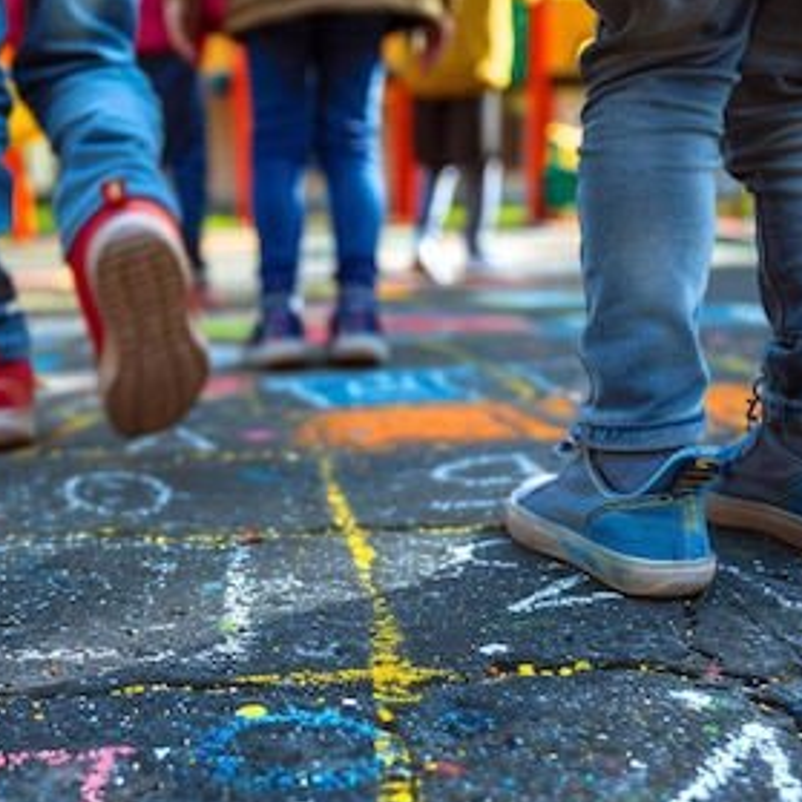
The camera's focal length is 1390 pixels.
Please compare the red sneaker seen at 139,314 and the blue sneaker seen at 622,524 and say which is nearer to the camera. The blue sneaker.
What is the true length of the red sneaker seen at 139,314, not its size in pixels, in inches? 7.2 inches.
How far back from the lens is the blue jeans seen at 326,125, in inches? 62.9 inches.
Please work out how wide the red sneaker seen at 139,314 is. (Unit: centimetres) 8.1 centimetres.
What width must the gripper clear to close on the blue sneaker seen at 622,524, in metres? 0.084 metres.
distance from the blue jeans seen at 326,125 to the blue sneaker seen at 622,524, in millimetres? 904 millimetres.
